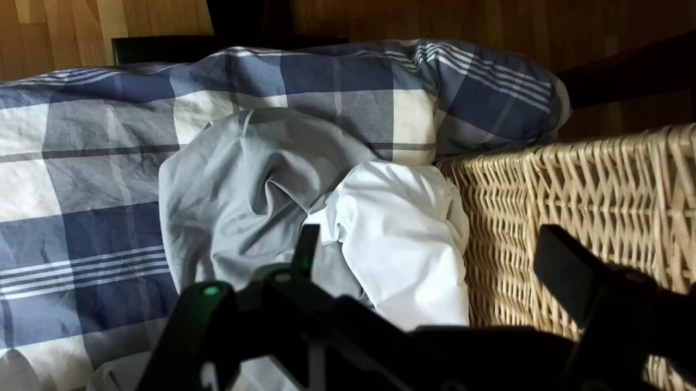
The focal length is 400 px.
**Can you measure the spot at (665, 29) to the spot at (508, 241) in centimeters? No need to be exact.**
about 160 centimeters

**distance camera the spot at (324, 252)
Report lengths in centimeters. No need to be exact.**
about 54 centimeters

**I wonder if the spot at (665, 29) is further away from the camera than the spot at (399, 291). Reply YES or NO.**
YES

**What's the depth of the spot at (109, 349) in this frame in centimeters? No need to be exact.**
about 54 centimeters

